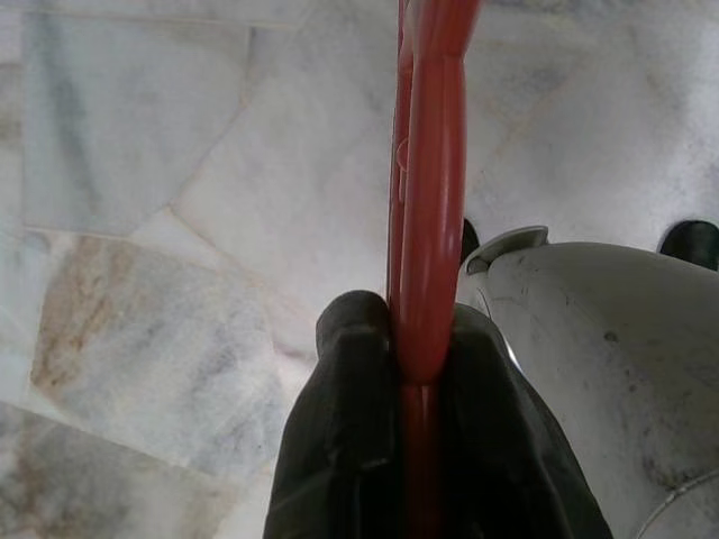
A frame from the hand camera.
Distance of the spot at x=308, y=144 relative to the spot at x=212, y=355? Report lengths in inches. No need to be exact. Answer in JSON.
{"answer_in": 14}
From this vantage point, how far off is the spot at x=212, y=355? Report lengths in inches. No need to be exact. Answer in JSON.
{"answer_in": 28}
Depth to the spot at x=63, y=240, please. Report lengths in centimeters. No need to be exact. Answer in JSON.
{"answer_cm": 72}
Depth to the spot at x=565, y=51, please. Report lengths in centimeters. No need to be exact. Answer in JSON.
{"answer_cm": 59}
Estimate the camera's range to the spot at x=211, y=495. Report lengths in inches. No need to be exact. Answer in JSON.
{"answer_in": 30}
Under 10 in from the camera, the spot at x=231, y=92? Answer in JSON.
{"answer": false}
